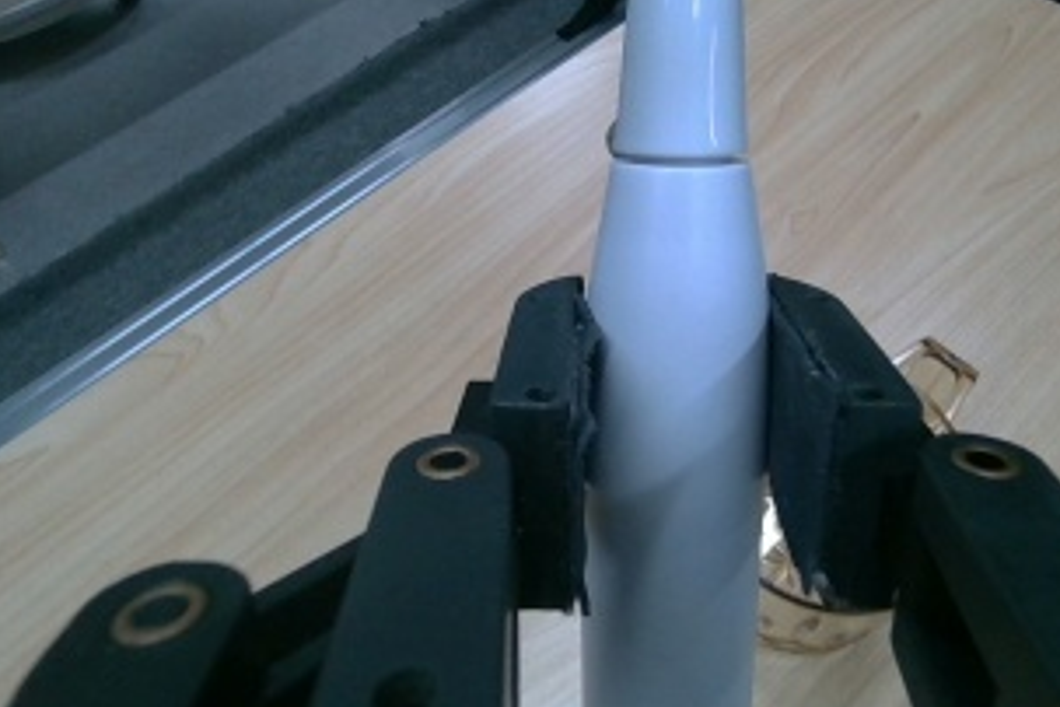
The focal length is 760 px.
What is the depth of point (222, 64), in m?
1.445
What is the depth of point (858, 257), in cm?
37.4
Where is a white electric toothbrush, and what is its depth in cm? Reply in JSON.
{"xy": [680, 302], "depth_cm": 8.8}
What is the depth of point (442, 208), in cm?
41.5
